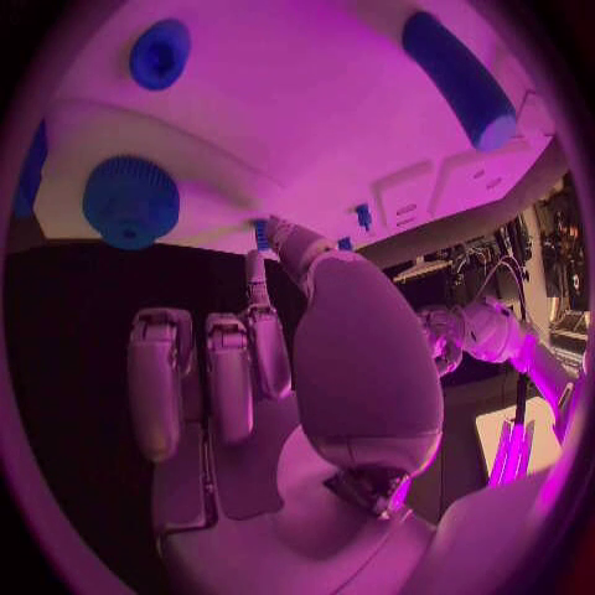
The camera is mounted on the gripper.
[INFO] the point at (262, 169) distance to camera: 92 mm
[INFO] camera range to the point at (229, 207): 121 mm
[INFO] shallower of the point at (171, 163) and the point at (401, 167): the point at (171, 163)
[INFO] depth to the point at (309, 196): 130 mm
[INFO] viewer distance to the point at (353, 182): 119 mm
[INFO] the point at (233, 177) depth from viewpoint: 93 mm
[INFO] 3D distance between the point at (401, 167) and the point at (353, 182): 41 mm
